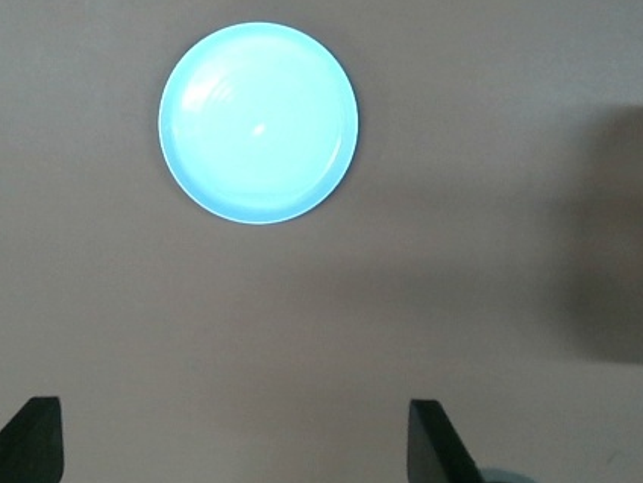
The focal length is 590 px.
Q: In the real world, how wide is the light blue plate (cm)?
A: 18.7
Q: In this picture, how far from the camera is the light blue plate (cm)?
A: 55.8
